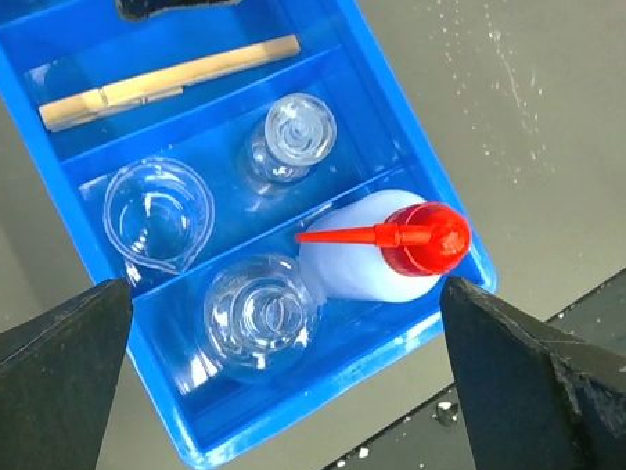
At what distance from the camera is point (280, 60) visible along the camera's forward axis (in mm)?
383

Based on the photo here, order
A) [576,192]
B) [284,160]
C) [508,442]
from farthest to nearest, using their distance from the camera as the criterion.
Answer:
[576,192]
[284,160]
[508,442]

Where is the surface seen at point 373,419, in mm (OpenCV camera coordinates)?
(41, 126, 376)

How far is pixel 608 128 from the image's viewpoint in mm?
461

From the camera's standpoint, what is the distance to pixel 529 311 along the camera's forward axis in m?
0.42

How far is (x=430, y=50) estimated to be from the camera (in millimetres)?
423

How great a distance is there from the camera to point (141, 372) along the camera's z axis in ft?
0.84

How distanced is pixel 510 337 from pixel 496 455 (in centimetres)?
2.7

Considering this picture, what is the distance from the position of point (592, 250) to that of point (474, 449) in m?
0.37

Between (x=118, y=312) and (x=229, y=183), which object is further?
(x=229, y=183)

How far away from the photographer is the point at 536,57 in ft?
1.48

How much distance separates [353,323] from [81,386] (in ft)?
0.82

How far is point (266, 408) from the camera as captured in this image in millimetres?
279

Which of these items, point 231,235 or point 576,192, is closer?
point 231,235

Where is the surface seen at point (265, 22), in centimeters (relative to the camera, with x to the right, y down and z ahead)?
(-3.4, -15.2, 38.1)

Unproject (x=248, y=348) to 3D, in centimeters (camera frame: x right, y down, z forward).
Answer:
(-3.6, 6.2, 29.8)

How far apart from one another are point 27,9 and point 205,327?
0.783 ft

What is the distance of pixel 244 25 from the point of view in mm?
377

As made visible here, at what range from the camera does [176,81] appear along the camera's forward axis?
1.127ft

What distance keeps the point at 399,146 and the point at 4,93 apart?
0.21 m

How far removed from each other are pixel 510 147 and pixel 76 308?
15.27 inches

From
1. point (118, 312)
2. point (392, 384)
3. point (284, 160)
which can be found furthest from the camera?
point (392, 384)

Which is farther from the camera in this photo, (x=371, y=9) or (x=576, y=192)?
(x=576, y=192)
